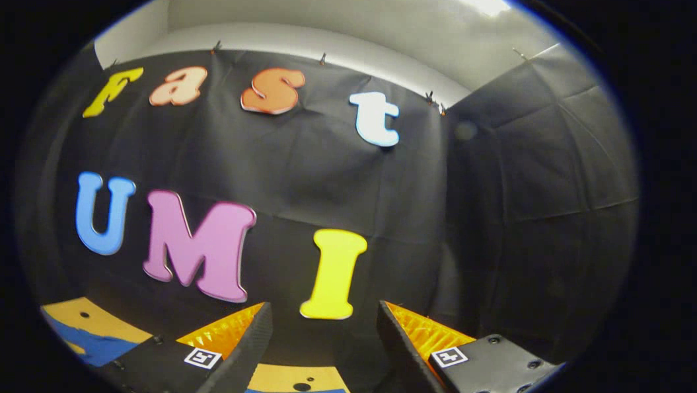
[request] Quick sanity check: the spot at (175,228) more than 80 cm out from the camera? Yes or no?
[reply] No
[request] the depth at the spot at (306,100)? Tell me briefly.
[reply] Maybe 64.1 cm.
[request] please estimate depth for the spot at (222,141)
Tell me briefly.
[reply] Maybe 51.5 cm.
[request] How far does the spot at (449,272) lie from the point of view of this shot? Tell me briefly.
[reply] 67.4 cm, roughly.
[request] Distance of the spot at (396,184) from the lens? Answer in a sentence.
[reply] It's about 70.2 cm away.
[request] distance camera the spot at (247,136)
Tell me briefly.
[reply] 54.6 cm or so.
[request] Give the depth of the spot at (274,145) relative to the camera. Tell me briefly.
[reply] Around 57.2 cm.
